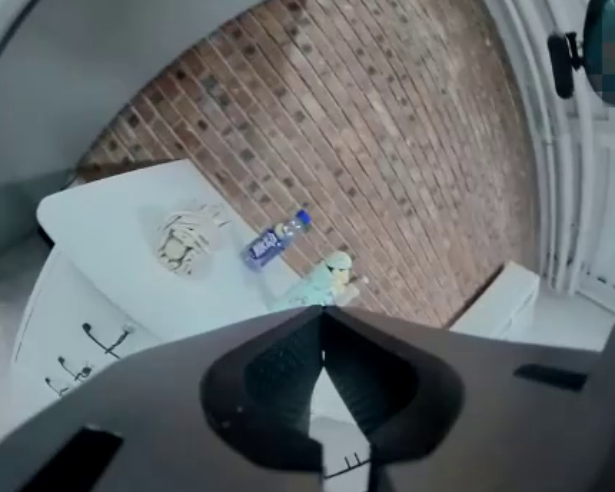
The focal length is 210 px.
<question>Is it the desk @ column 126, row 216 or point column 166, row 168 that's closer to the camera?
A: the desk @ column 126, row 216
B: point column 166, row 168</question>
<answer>A</answer>
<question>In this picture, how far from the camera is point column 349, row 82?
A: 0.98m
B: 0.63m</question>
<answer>B</answer>
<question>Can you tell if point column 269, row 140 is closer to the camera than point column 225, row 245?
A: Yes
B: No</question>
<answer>B</answer>
